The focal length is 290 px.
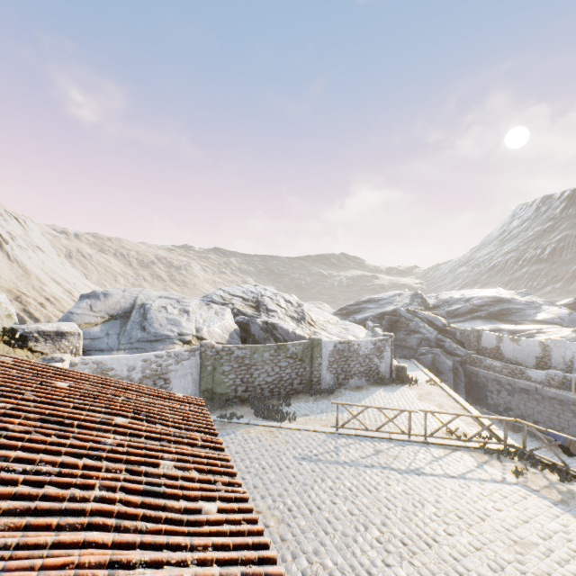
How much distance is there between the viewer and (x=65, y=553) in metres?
2.21

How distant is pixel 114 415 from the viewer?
476 cm

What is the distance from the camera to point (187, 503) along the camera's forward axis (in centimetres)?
329

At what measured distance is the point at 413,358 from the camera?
26344 millimetres

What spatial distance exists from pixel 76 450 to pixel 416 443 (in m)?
11.8

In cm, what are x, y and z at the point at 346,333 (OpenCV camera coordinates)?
(522, 408, 2588)

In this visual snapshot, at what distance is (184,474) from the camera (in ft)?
12.4

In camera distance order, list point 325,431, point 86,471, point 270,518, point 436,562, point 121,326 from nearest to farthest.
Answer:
point 86,471, point 436,562, point 270,518, point 325,431, point 121,326

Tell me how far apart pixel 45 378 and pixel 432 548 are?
8970 mm

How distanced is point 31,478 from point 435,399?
18042 millimetres

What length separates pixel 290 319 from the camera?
24.6 m

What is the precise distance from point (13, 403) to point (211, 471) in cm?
292

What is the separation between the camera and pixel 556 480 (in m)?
9.30

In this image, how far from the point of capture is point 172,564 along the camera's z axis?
2445mm

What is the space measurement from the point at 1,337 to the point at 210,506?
12013 mm

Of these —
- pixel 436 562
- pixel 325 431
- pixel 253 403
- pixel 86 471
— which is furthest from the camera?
pixel 253 403

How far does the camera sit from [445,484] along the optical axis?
8930 millimetres

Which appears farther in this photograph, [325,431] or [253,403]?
[253,403]

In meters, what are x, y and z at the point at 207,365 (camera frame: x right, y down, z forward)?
(-4.02, 3.89, 14.39)

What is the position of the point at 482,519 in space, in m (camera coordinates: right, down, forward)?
(5.11, 6.07, 7.55)

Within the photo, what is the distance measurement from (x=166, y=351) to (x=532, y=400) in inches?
938

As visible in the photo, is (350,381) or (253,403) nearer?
(253,403)

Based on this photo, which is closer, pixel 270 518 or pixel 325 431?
pixel 270 518
